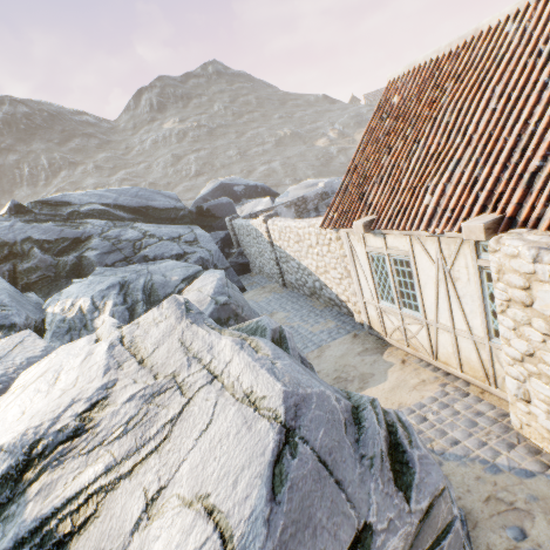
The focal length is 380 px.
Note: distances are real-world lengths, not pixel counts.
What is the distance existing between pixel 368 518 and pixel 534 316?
137 inches

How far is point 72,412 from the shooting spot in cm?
364

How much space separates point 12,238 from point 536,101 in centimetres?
1786

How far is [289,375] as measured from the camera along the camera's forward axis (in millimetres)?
3430

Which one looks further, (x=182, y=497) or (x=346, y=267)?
(x=346, y=267)

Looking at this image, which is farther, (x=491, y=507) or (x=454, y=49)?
(x=454, y=49)

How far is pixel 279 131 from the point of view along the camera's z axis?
82.2m

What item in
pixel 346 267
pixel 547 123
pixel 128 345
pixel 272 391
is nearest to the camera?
pixel 272 391

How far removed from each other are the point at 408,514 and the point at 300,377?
1.34 m

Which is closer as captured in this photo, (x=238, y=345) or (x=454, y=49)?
(x=238, y=345)

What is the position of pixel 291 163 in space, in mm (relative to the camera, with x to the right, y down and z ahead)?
(2501, -18202, 64281)

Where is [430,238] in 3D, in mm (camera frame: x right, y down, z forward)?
(2686, -601, 6790)

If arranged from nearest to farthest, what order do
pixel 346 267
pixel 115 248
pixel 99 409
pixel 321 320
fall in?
pixel 99 409 < pixel 346 267 < pixel 321 320 < pixel 115 248

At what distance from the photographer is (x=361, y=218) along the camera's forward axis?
872cm

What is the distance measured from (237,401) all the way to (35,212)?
1938cm

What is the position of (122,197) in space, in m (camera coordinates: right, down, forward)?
(-8.73, -4.35, 21.27)

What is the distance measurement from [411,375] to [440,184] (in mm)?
3771

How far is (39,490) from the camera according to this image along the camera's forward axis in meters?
3.05

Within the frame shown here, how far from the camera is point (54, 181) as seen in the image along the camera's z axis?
244ft

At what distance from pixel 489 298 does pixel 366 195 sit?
3.81m

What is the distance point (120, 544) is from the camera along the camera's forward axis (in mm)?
2562

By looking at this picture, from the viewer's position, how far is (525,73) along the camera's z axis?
631 centimetres

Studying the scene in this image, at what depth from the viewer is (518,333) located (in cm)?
509
